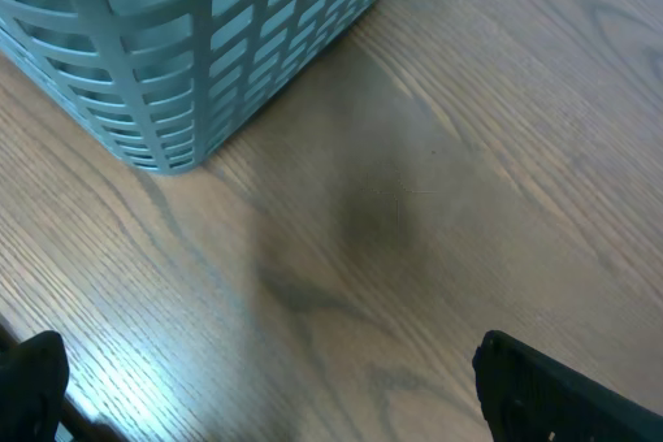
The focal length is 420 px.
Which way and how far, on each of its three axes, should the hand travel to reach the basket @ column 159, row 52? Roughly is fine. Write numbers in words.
left: forty-one millimetres, then up: fifty-five millimetres, then forward: ninety-six millimetres

